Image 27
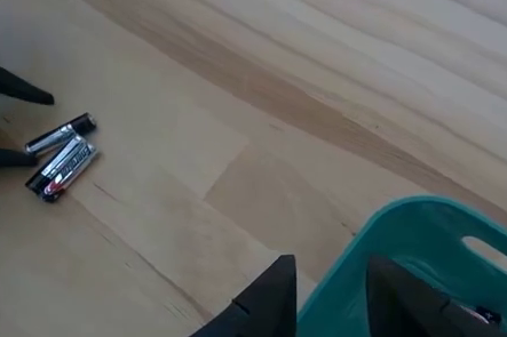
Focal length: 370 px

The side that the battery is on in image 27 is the left.
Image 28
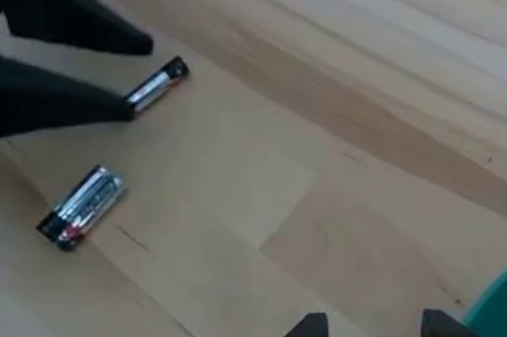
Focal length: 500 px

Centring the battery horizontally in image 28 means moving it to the right.
